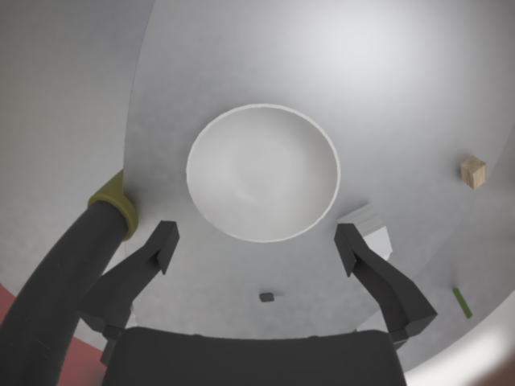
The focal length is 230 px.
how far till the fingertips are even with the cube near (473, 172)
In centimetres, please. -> 10.0
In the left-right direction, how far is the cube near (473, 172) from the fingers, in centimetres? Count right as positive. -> 30.4
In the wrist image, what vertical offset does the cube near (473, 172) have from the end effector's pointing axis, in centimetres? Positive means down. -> -0.5
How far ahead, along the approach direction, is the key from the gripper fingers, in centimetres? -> 14.0
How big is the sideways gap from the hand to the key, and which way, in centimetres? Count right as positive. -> 2.1
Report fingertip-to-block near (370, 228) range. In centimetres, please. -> 18.0
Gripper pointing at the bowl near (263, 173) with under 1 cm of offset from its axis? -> No.
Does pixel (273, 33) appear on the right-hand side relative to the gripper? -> Yes.
